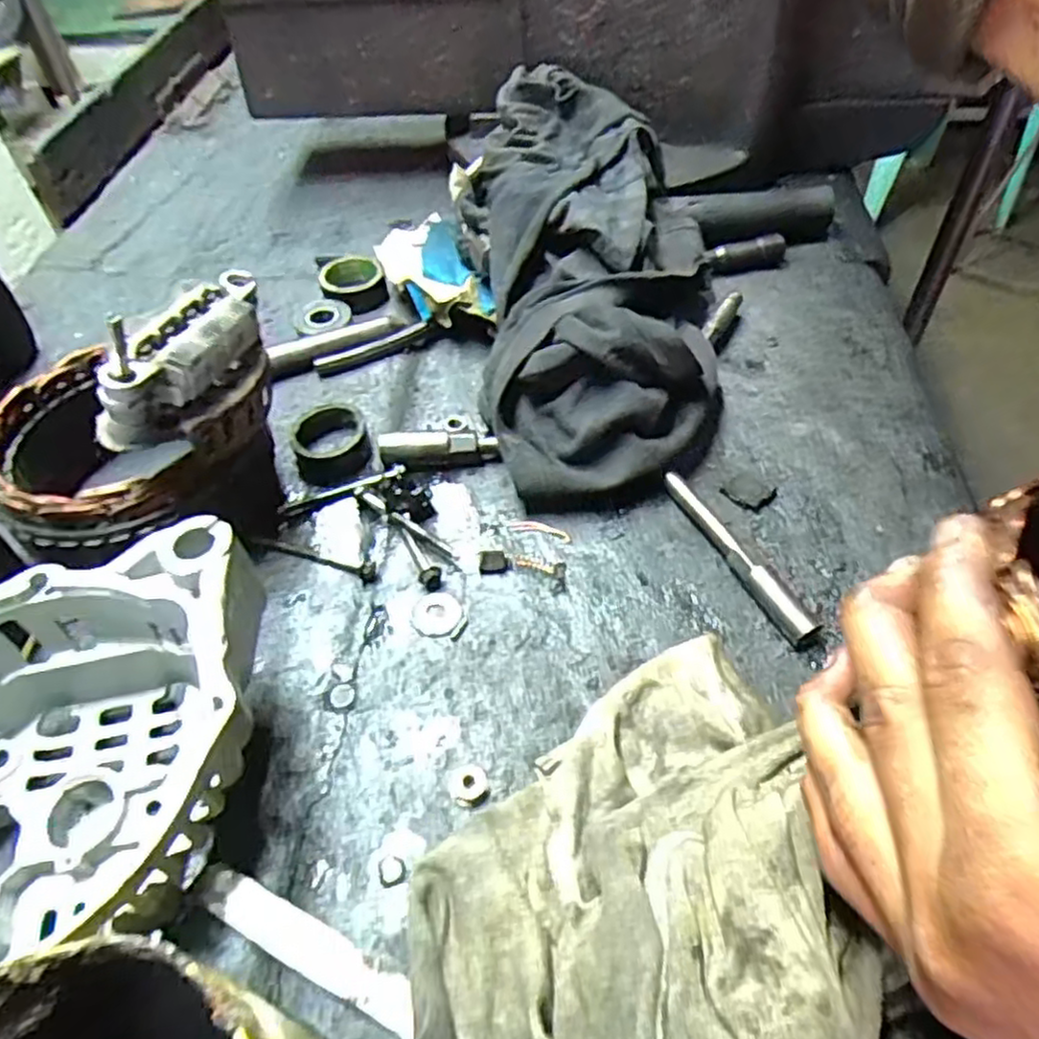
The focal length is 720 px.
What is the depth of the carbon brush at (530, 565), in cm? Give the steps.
Edge pixels: (478, 561), (566, 578)
Physical span parallel to the image plane ~ 4.0 cm
Apparent span = sqrt((566 - 478)**2 + (578 - 561)**2) = 90 px
Distance = focal length * physical span / apparent span = 720 * 4.0 / 90 = 32.0 cm
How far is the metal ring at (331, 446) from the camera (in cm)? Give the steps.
Edge pixels: (331, 404), (331, 486)
Physical span parallel to the image plane ~ 4.2 cm
Apparent span = 486 - 404 = 82 px
Distance = focal length * physical span / apparent span = 720 * 4.2 / 82 = 36.9 cm
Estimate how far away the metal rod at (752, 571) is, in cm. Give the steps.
Edge pixels: (670, 473), (811, 644)
Physical span parallel to the image plane ~ 10.1 cm
Apparent span = sqrt((811 - 670)**2 + (644 - 473)**2) = 222 px
Distance = focal length * physical span / apparent span = 720 * 10.1 / 222 = 32.8 cm
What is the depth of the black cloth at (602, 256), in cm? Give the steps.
Edge pixels: (548, 63), (599, 498)
Physical span parallel to the image plane ~ 24.8 cm
Apparent span = sqrt((599 - 548)**2 + (498 - 63)**2) = 438 px
Distance = focal length * physical span / apparent span = 720 * 24.8 / 438 = 40.8 cm
